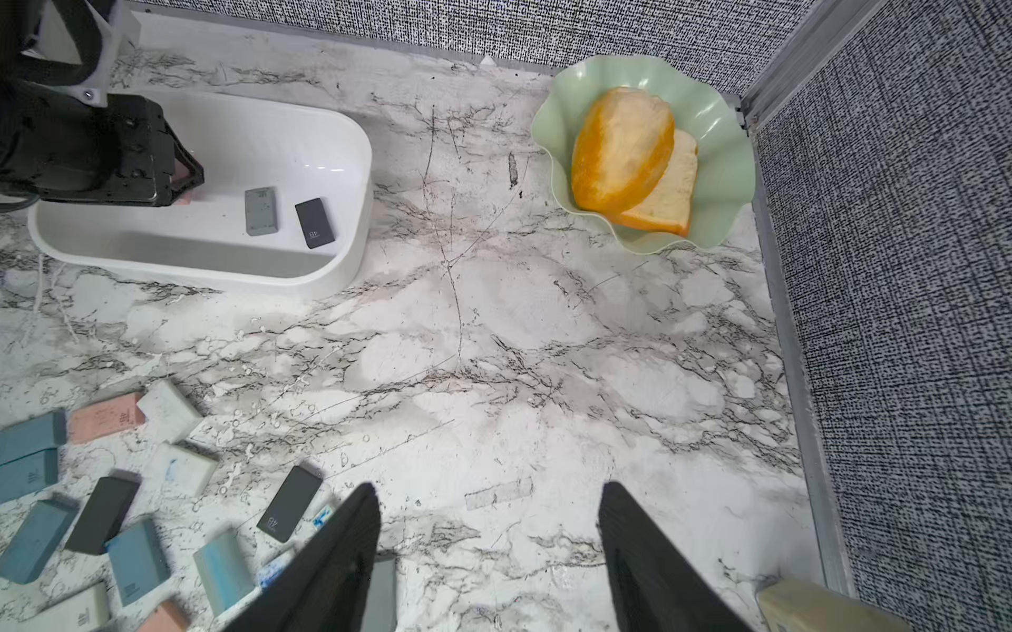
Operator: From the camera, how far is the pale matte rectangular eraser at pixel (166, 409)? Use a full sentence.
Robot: The pale matte rectangular eraser at pixel (166, 409) sits 0.287m from the camera.
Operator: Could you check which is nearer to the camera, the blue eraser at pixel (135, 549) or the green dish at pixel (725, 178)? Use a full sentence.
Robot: The blue eraser at pixel (135, 549) and the green dish at pixel (725, 178) differ in depth, and the closer of them is the blue eraser.
